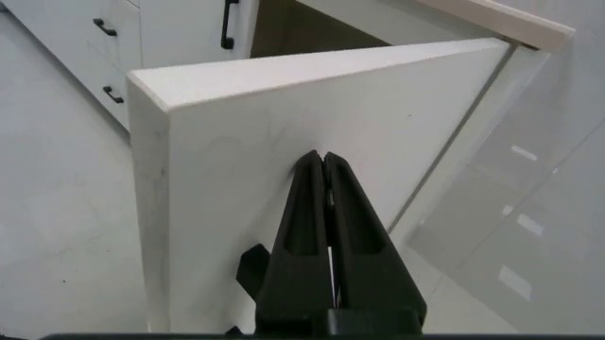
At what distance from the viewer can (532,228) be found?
0.864 metres

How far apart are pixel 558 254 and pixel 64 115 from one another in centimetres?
173.4

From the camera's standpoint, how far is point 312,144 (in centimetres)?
12.3

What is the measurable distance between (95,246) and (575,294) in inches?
52.35

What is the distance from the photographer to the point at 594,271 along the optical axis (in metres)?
0.815

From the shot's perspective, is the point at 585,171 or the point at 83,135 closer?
the point at 585,171

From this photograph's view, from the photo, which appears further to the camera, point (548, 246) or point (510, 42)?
point (548, 246)

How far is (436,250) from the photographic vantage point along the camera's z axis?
1043mm

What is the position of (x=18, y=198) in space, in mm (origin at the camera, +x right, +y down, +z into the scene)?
(-818, 75, 867)

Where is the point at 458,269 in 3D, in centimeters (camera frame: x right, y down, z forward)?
(53.4, 33.4, 104.2)

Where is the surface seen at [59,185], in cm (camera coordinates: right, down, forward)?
(-74.7, 4.0, 92.5)

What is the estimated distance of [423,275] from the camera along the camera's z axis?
1008 mm

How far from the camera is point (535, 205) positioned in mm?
840

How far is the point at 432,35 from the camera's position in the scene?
1.218 feet

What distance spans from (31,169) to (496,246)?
148.3 cm

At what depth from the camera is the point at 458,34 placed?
0.351 metres

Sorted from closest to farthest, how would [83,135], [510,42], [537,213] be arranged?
[510,42] → [537,213] → [83,135]

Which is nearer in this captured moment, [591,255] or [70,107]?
[591,255]

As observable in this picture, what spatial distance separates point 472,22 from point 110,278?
0.888 meters

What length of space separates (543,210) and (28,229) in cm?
139.6

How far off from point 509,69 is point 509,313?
978mm

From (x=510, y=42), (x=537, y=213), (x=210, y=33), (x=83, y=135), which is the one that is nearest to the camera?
(x=510, y=42)

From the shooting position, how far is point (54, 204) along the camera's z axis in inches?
34.32
